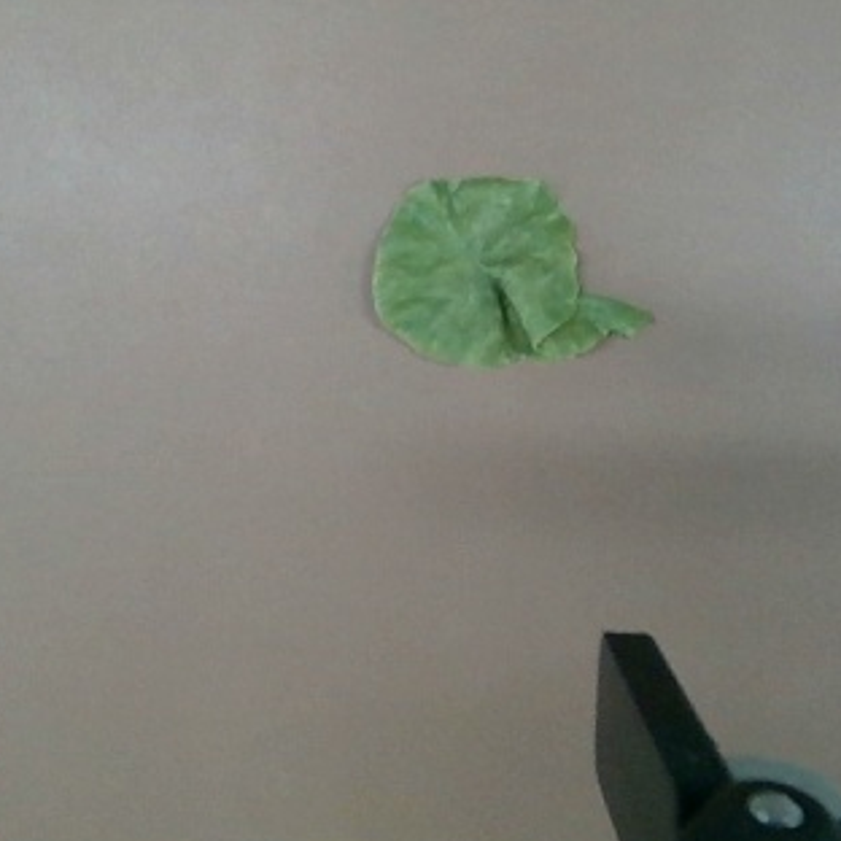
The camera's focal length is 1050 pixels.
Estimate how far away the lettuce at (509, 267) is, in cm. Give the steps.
Actual size ~ 10.1 cm
Opposite edges: (509, 179), (509, 362)
Size in pixels = 362 - 179 = 183 px
Depth = focal length * actual size / size in pixels = 1050 * 10.1 / 183 = 58.0 cm
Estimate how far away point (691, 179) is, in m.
0.577
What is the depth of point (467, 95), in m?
0.578
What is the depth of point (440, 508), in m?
0.589
